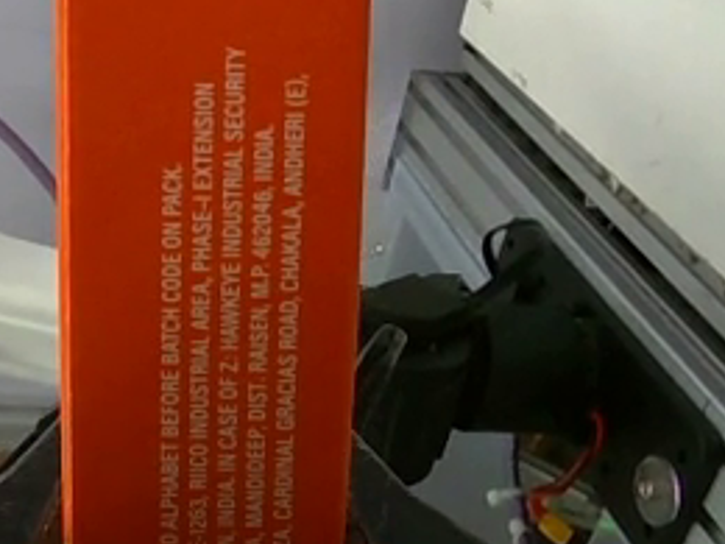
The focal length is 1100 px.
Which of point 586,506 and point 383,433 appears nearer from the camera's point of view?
point 383,433

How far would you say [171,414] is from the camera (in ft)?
0.290

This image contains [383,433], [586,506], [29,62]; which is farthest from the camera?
[29,62]

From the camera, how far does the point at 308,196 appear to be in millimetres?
87

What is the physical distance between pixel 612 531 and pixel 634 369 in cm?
8.1

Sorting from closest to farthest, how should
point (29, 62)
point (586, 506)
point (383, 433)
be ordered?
point (383, 433), point (586, 506), point (29, 62)

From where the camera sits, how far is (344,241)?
88 mm

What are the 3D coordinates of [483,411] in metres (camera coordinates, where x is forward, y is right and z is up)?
(0.512, 0.053, -0.063)

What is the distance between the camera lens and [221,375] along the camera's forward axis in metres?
0.089

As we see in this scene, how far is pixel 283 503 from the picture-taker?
3.60 inches

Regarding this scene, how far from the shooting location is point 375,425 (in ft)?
1.535

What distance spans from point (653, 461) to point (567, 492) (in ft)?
0.197

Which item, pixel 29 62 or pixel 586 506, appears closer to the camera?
pixel 586 506

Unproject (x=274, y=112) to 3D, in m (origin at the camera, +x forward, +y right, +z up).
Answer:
(0.085, -0.007, 0.012)

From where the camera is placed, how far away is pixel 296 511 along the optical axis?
9.2 cm

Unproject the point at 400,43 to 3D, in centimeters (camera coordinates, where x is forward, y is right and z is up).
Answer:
(75.8, 2.3, 15.5)

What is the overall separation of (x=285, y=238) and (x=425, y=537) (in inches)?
1.07

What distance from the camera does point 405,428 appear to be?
477mm

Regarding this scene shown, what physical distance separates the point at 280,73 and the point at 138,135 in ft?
0.039

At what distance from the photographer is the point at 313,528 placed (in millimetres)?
90

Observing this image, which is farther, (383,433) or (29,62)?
(29,62)

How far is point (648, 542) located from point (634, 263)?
13.3cm
